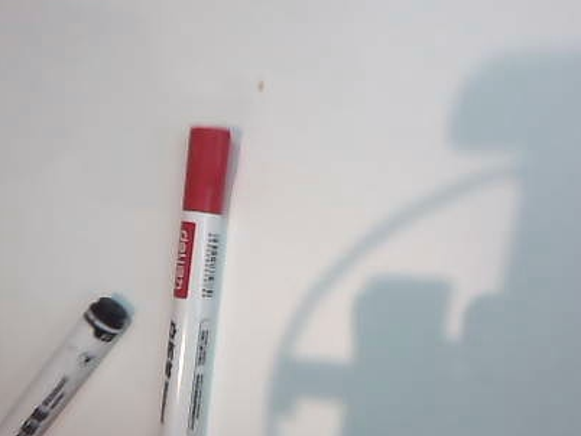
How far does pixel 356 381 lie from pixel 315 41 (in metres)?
0.12

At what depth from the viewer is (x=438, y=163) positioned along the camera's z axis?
0.761ft

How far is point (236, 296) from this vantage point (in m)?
0.25

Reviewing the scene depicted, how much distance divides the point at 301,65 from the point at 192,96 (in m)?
0.04

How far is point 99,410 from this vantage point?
0.861ft

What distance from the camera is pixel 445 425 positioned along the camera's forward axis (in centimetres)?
22.9

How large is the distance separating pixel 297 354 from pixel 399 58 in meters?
0.11

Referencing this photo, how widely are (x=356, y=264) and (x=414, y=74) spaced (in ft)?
0.23

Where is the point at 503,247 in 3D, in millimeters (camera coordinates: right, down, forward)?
(72, 10, 226)

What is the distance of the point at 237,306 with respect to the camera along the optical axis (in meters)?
0.25

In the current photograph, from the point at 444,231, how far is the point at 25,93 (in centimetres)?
17.9

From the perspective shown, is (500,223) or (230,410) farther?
(230,410)

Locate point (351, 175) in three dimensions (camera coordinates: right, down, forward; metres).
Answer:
(0.022, -0.015, 0.240)

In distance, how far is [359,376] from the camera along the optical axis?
9.34 inches

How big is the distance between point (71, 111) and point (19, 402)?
12.2 cm

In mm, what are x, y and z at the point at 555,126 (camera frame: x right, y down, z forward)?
(86, -30, 223)

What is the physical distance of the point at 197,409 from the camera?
244mm

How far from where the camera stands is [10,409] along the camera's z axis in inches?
10.74

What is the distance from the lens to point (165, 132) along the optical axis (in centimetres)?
25.8

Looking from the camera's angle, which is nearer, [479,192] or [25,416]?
[479,192]

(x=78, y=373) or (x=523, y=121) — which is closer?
(x=523, y=121)
